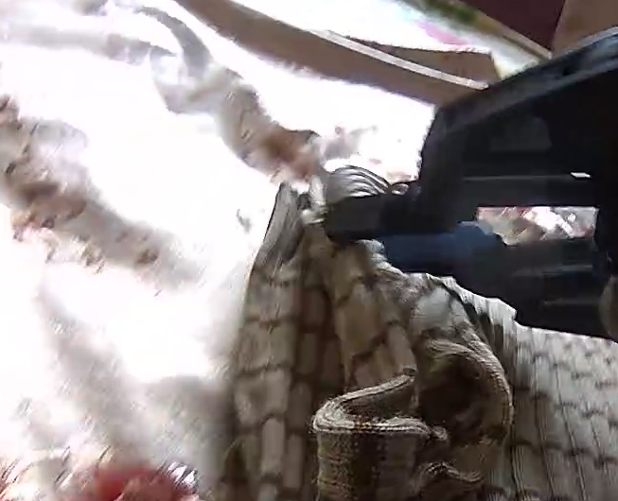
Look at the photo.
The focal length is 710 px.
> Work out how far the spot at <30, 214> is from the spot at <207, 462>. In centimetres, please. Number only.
12.5
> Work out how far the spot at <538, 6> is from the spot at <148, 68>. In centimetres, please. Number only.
186.2
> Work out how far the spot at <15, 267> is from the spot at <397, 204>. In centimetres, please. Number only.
13.9
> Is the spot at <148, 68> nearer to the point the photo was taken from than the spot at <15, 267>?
no
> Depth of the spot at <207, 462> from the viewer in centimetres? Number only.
22.6
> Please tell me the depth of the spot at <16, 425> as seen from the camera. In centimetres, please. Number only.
19.4
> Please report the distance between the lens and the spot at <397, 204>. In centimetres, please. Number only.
22.2
